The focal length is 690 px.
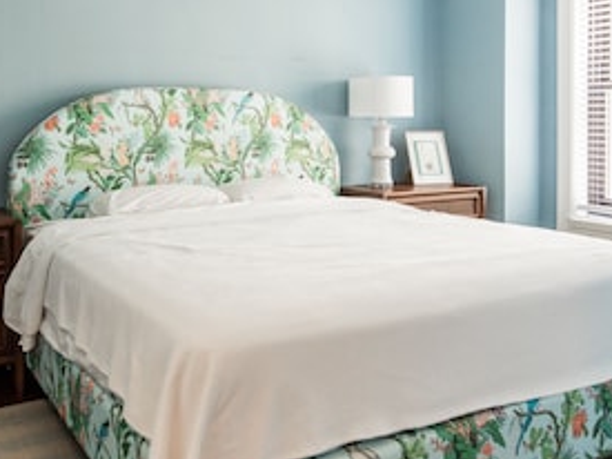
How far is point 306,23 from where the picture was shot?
4.20 m

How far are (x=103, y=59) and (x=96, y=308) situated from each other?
187cm

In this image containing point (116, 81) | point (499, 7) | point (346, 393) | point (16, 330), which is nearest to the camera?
point (346, 393)

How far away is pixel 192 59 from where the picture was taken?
12.4 feet

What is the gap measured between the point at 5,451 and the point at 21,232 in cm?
88

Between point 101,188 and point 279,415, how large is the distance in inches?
83.1

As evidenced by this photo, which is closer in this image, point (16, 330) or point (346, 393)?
point (346, 393)

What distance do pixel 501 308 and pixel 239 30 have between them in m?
2.54

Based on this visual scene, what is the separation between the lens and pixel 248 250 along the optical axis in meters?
2.42

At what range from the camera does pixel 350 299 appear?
1.83m

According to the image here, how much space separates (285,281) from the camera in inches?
77.6

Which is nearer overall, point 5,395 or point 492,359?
point 492,359

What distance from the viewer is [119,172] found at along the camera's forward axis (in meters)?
3.43

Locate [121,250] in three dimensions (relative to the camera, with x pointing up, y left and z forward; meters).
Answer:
(-0.07, 0.65, 2.36)

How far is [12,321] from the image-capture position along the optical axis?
2.75 meters

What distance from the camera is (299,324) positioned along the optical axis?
5.52 ft

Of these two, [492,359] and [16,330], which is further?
[16,330]

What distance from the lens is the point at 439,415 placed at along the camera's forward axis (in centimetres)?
187

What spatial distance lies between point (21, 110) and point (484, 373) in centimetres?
248

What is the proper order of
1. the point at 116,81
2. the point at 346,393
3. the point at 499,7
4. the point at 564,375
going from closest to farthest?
the point at 346,393 → the point at 564,375 → the point at 116,81 → the point at 499,7

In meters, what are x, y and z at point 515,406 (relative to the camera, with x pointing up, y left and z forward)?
(-0.47, -0.56, 2.04)

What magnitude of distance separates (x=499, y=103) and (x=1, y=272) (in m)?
3.18

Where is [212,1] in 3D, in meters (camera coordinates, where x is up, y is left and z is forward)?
(1.31, 0.54, 3.79)
